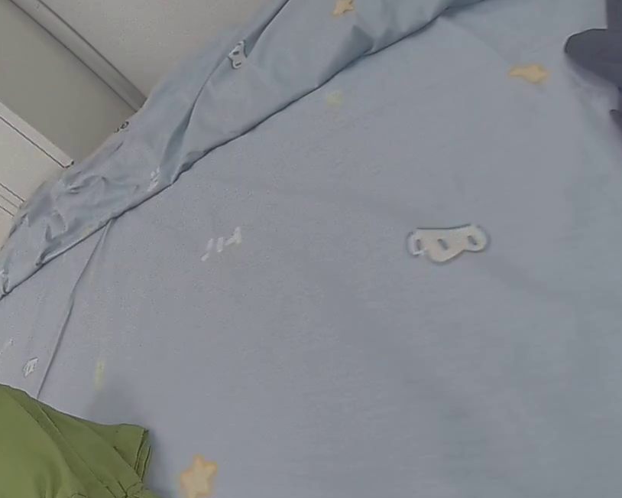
closest to cam between the point at (241, 100) and the point at (257, 422)? Use a full sentence. Answer: Between the point at (241, 100) and the point at (257, 422), the one more in the foreground is the point at (257, 422).
Estimate, in the real 3D scene, the distance from the point at (10, 274) to the point at (386, 245). Use a full sentence. Answer: The vector from the point at (10, 274) to the point at (386, 245) has a length of 38.7 inches.
Can you tell how far the point at (177, 136) is from the camera? Use a full sentence. Answer: The camera sees the point at (177, 136) at a depth of 23.8 inches.
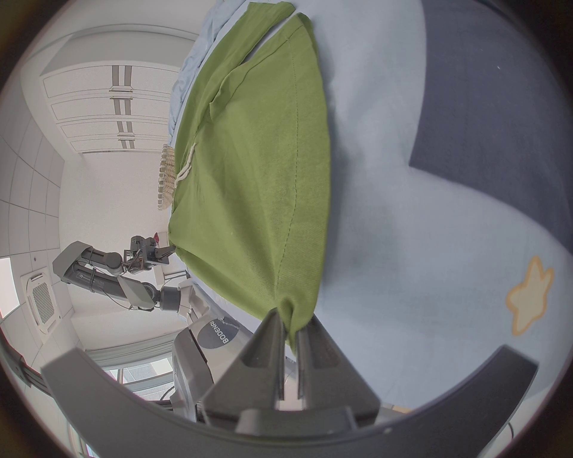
closest to cam between the point at (244, 205) and the point at (379, 160)? Use a full sentence. Answer: Between the point at (244, 205) and the point at (379, 160), the one more in the foreground is the point at (379, 160).
Estimate, in the real 3D scene, the distance from the point at (168, 339) to the point at (372, 146). Use a full sentence. Answer: The vector from the point at (168, 339) to the point at (372, 146) has a length of 151.1 inches.
Can you tell how far the point at (397, 192) is from the camera? Use a full sentence. Answer: The camera sees the point at (397, 192) at a depth of 2.4 inches.
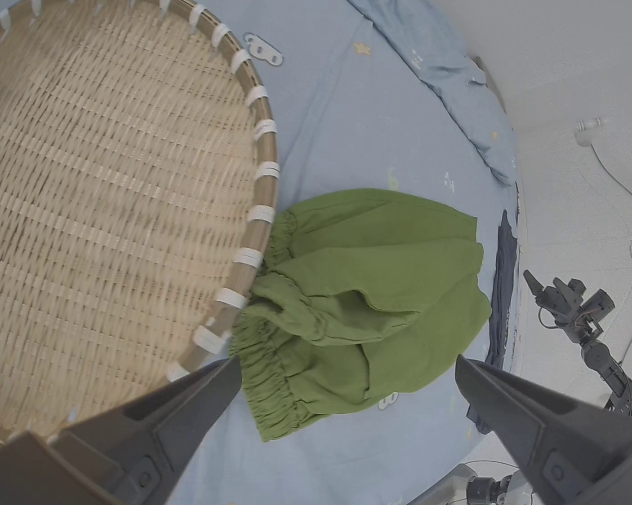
closest to cam between the point at (558, 250) and the point at (382, 98)? Use a full sentence. Answer: Between the point at (558, 250) and the point at (382, 98), the one more in the foreground is the point at (382, 98).
Estimate, in the real 3D scene, the distance from the point at (420, 227) to the point at (288, 166). Use a full sentence. Answer: The vector from the point at (420, 227) to the point at (288, 166) has a length of 8.4 inches.
Can you tell how far the point at (288, 166) is from the camera? Use a full sentence. Answer: The camera sees the point at (288, 166) at a depth of 8.6 inches.
